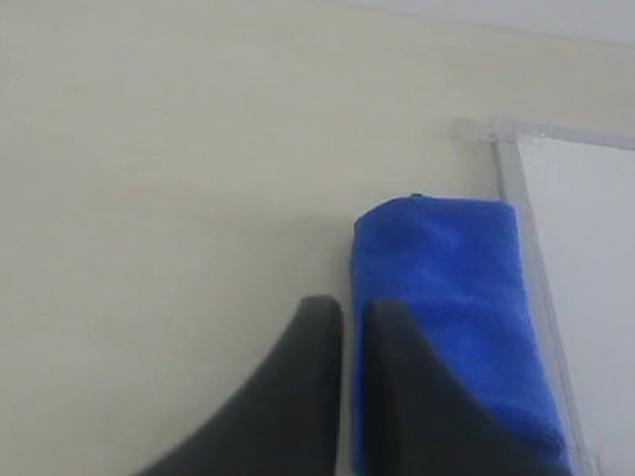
(1) How far into the scene is the spot at pixel (440, 314), counting from the camera?
Options: 34.4cm | 18.0cm | 65.9cm | 126.3cm
Solution: 34.4cm
(2) What depth does the camera see the spot at pixel (121, 219) at?
Options: 21.6cm | 41.5cm
Solution: 41.5cm
(3) Does the camera see the spot at pixel (294, 267) at a greater distance than the spot at pixel (35, 413)?
Options: Yes | No
Solution: Yes
(4) How far off is the spot at pixel (294, 267) from the spot at pixel (332, 124)?
Options: 14.4cm | 8.9cm | 23.4cm
Solution: 14.4cm
(5) For this image, is the spot at pixel (264, 295) less than 20cm away from the camera?
Options: Yes | No
Solution: No
